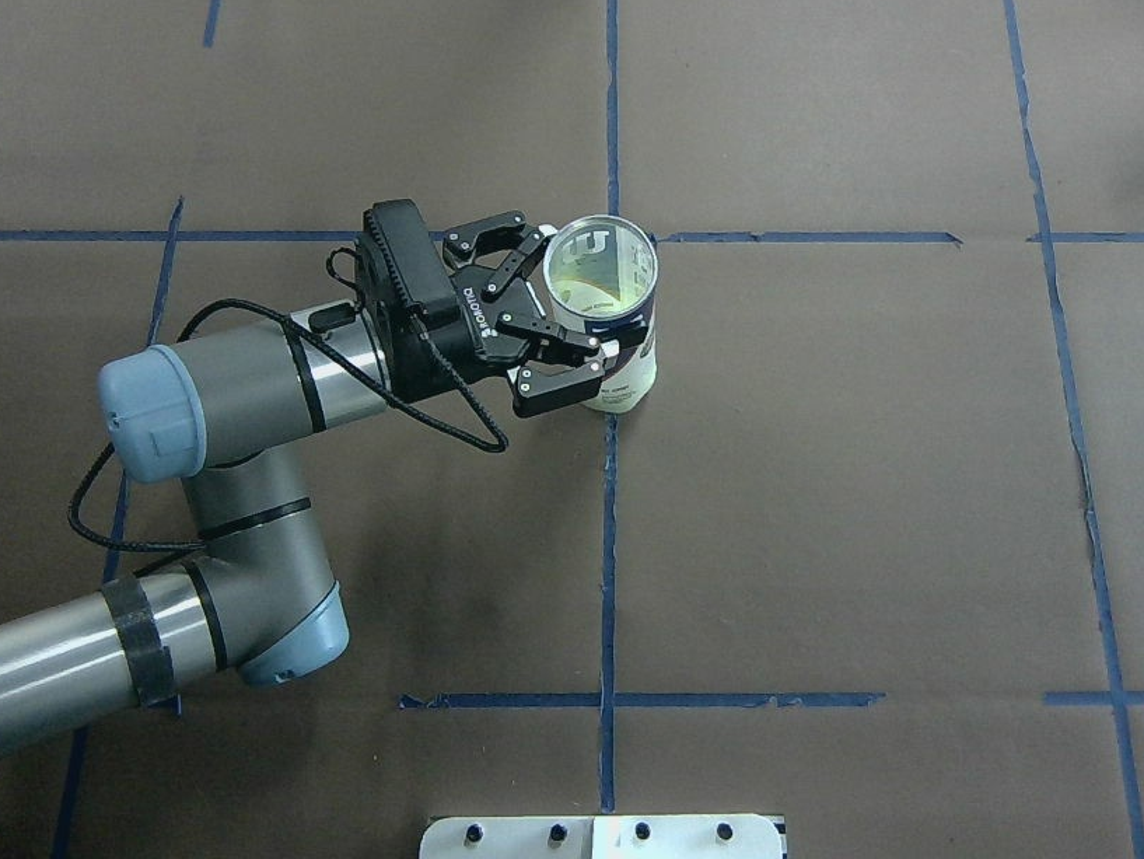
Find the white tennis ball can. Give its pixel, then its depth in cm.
(602, 271), 74.0 cm
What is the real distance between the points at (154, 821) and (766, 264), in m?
0.658
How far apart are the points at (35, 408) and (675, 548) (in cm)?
55.3
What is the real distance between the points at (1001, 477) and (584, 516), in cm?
35.1
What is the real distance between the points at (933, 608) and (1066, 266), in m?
0.338
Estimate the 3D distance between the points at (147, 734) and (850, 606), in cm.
55.0
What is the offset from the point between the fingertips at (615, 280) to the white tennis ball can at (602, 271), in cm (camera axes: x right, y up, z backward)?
-1.1, 1.1, -5.4
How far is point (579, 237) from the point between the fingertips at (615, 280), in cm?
4.1
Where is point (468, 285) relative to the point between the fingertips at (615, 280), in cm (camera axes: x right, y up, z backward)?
-9.6, -0.6, 3.8
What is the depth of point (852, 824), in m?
0.728
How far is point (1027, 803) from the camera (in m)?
0.732
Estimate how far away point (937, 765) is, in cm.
74.2
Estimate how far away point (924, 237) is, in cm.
89.9
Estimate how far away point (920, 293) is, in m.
0.885
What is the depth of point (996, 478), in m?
0.822
